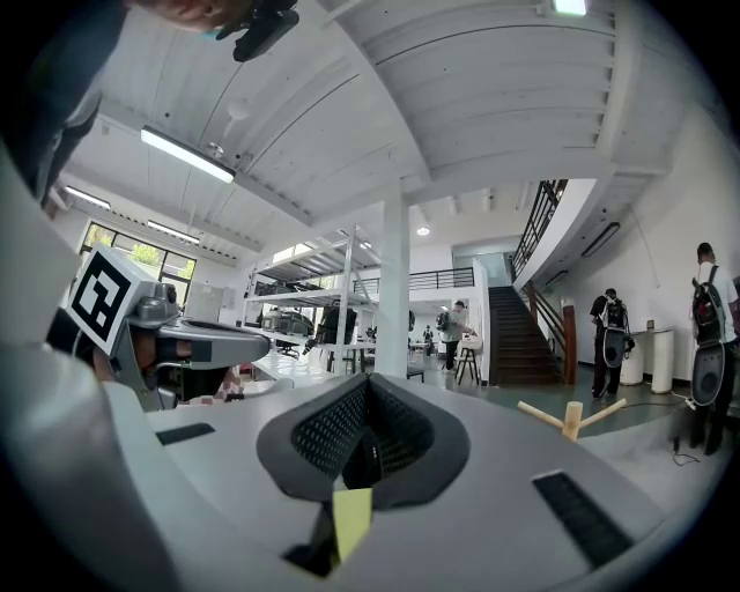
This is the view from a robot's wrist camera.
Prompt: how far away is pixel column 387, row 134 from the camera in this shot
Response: 1289 mm or so.

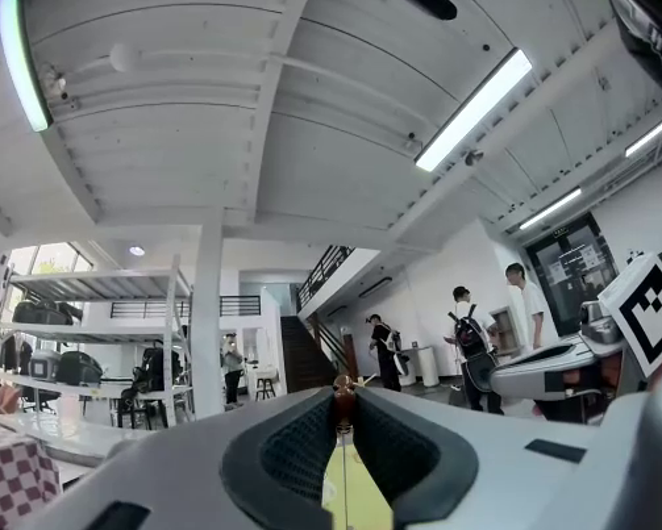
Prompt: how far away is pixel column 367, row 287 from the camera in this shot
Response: 4877 mm or so.

